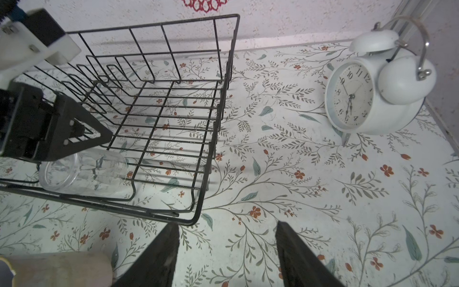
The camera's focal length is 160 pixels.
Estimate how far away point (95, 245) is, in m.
0.255
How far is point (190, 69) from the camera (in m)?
0.434
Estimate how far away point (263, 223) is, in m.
0.235
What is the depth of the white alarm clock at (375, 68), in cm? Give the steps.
Actual size: about 12.7 cm
Edges: (367, 32), (391, 132)
Apparent size = sqrt((391 - 367)^2 + (132 - 32)^2) = 103 px
Distance = focal length * actual size / apparent size = 160 * 12.7 / 103 = 19.7 cm
